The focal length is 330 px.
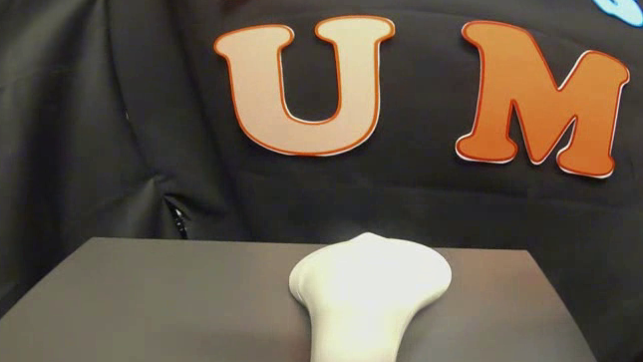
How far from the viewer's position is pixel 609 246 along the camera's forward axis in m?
0.502

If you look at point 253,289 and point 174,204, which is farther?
point 174,204

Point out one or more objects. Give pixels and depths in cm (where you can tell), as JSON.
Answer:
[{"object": "black cloth wall", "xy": [11, 145]}, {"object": "grey counter", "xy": [131, 314], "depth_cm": 20.9}]

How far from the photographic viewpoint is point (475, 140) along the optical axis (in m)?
0.541

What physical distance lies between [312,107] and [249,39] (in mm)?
208

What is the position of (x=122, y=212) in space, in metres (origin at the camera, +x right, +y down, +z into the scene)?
(-0.462, 0.057, 0.659)

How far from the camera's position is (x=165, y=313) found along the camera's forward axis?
0.688 feet

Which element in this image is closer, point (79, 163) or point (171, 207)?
point (79, 163)

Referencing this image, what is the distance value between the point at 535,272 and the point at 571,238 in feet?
1.454

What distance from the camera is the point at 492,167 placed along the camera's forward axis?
1.794ft

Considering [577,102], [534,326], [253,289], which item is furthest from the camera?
[577,102]

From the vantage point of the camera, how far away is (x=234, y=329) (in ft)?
0.625

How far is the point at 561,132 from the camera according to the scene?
48.7cm

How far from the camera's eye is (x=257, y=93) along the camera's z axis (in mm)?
619

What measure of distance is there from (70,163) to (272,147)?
1.418 ft

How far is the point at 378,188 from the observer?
2.056 ft

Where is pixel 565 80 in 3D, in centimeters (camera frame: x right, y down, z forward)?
(43.4, -25.3, 45.2)

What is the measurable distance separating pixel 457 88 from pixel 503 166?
18.2 centimetres
